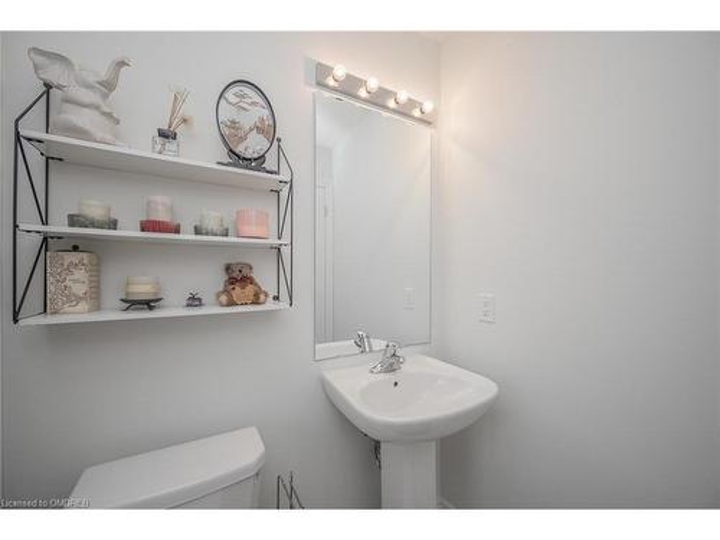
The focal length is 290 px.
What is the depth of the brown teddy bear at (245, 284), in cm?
102.2
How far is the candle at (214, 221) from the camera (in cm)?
93.7
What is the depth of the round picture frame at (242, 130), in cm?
105.1
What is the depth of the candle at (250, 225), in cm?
100.2
